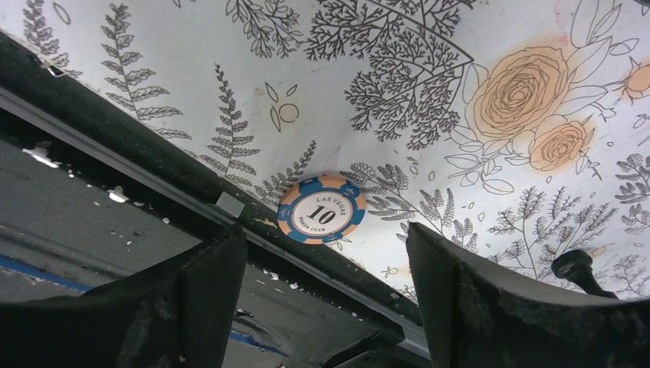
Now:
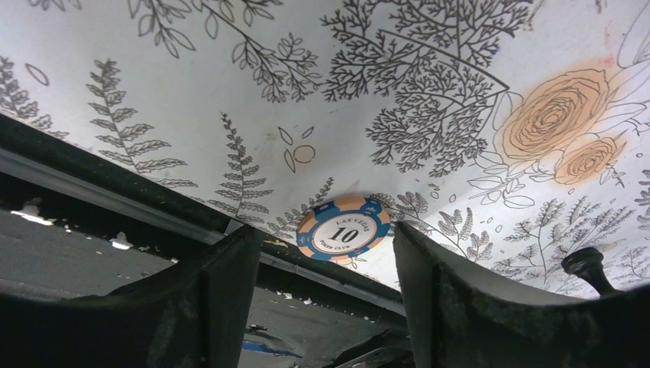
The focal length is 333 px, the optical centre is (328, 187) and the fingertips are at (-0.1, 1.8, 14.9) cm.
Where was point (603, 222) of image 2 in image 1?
[587, 220]
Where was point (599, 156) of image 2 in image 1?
[571, 142]
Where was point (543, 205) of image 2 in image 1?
[522, 193]
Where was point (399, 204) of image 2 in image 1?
[380, 177]
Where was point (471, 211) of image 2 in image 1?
[452, 193]
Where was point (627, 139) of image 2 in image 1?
[595, 125]
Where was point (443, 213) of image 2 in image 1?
[424, 192]
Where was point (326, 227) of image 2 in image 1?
[307, 202]
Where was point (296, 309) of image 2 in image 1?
[282, 294]
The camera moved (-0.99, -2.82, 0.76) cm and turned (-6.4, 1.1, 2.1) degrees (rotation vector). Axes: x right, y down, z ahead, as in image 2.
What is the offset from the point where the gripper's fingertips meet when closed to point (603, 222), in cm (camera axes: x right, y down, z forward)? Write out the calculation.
Same point in image 1: (587, 220)
Lens distortion: small
Without the rotation = (587, 220) rotated by (6.4, -1.1, -2.1) degrees = (576, 173)
Parallax in y = 173 - 222 = -49 px
Pixels from centre = 173 - 187 = -14 px
Depth = (focal length · move down - pixels from centre · move ahead) / parallax = (333 · (-2.82) - (-14) · 0.76) / (-49) = (-939.06 - (-10.64)) / (-49) = -928.42 / (-49) = 18.9 cm
Right of the camera ≈ 15.9 cm
Down from the camera ≈ 2.0 cm
From the fingertips = (right, down, depth) - fingertips = (15.9, 2.0, 18.9) - (-0.1, 1.8, 14.9) = (16.0, 0.2, 4.0) cm
Between the fingers? no
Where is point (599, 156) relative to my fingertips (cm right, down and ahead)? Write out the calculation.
Same point in image 1: (571, 142)
Lens distortion: small
Without the rotation = (571, 142) rotated by (6.4, -1.1, -2.1) degrees = (564, 95)
Parallax in y = 95 - 156 = -61 px
Pixels from centre = 95 - 187 = -92 px
Depth = (focal length · move down - pixels from centre · move ahead) / parallax = (333 · (-2.82) - (-92) · 0.76) / (-61) = (-939.06 - (-69.92)) / (-61) = -869.14 / (-61) = 14.2 cm
Right of the camera ≈ 11.8 cm
Down from the camera ≈ -1.3 cm
From the fingertips = (right, down, depth) - fingertips = (11.8, -1.3, 14.2) - (-0.1, 1.8, 14.9) = (11.9, -3.1, -0.7) cm
Between the fingers? no
